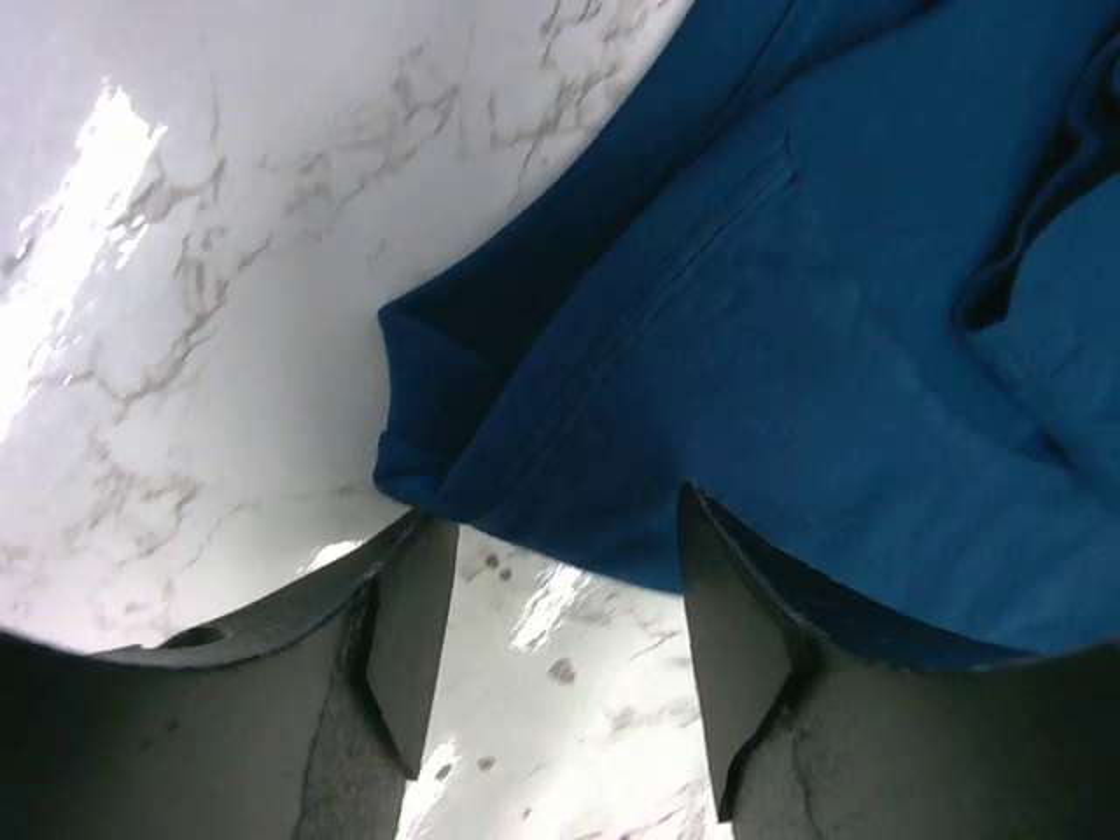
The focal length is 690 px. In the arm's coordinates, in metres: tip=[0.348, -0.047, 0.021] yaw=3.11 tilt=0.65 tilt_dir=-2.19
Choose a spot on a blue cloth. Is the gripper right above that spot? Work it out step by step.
Blue cloth: pixel (795, 296)
Spot straight below the gripper: (562, 508)
Offset right in the picture ≈ 0.059 m
Offset up in the picture ≈ 0.042 m
Picture right, in the arm's axes = (cos(yaw), sin(yaw)) = (cos(3.11), sin(3.11)) = (-1.000, 0.032)
Picture up, in the arm's axes = (-sin(yaw), cos(yaw)) = (-0.032, -1.000)
Move = offset right · picture right + offset up · picture up = 0.059 · (-1.000, 0.032) + 0.042 · (-0.032, -1.000) = (-0.060, -0.040) m
Goal = tip + move = (0.348, -0.047) + (-0.060, -0.040) = (0.288, -0.087) m
Length of the move = √((-0.060)² + (-0.040)²) = 0.072 m
Lined up (within 0.02 m)? 0.072 ≥ 0.02, so no
